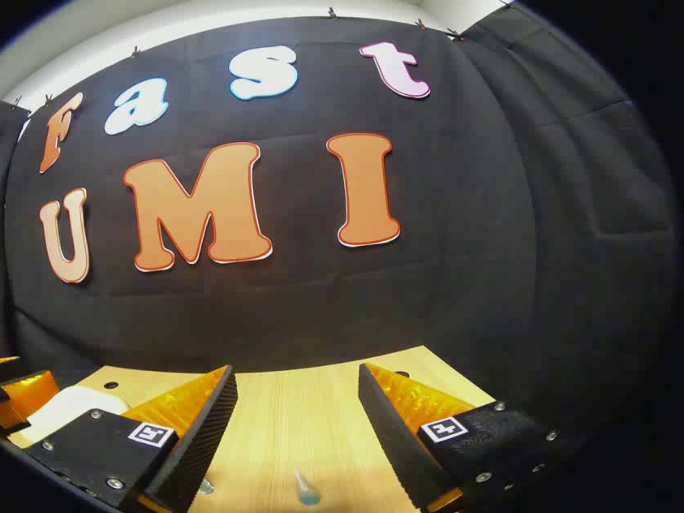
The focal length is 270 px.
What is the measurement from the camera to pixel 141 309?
1.736ft

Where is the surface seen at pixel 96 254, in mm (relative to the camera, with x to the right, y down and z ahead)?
(-644, -4, 463)

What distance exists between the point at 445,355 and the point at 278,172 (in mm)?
774

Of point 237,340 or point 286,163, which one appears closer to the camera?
point 286,163

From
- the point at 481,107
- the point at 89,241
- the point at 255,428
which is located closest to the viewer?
the point at 255,428

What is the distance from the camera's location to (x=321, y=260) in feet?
1.963

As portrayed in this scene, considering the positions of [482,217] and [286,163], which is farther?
[482,217]

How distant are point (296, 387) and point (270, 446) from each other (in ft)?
0.713

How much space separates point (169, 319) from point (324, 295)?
0.417m

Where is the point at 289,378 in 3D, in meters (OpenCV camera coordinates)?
(-0.123, 0.364, 0.605)

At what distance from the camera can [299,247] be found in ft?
1.903

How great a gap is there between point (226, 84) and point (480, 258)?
86.2cm

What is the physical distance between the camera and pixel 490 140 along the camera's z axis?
0.616 metres

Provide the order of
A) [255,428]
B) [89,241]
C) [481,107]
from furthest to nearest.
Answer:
1. [481,107]
2. [89,241]
3. [255,428]

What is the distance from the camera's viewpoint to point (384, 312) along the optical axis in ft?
2.191

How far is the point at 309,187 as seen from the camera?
0.553 metres

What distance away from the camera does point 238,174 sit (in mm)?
511

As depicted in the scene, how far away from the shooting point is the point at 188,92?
0.447m

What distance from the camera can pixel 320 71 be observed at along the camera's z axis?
50.5 centimetres

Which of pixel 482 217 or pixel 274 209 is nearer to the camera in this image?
pixel 274 209

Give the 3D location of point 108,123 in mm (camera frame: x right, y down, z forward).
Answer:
(-615, -431, 404)

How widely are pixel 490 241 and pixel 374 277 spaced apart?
1.249 ft

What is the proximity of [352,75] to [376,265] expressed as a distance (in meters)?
0.557
